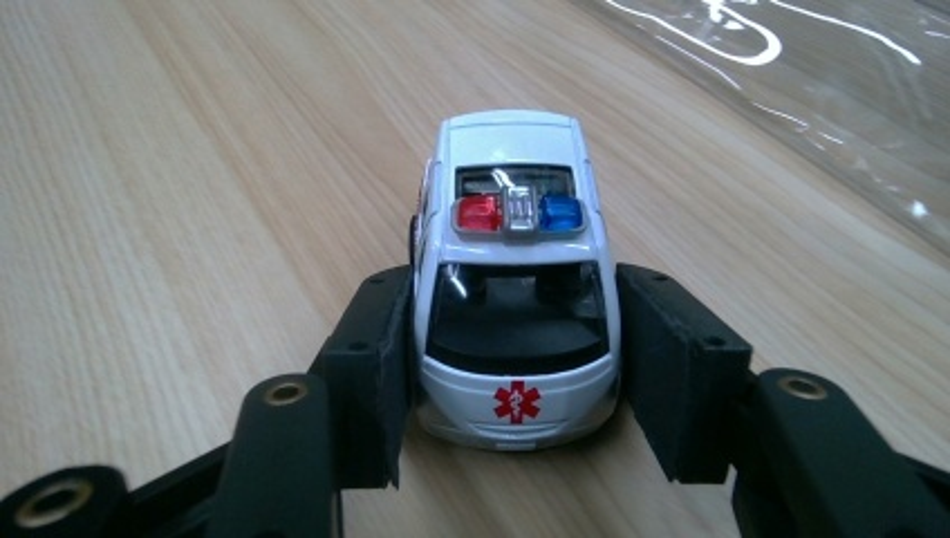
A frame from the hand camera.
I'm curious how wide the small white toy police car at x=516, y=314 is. 34mm.
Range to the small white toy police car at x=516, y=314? 83mm.
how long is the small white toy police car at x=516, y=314 62mm.
